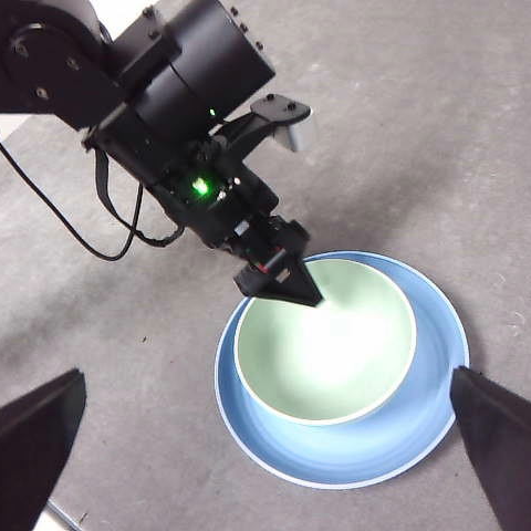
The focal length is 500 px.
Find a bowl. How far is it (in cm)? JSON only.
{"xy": [331, 344], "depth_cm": 42.2}
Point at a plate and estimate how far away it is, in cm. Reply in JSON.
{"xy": [347, 455], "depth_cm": 36.7}
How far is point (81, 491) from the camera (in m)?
0.414
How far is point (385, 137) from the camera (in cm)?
55.7
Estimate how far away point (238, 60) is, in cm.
26.1
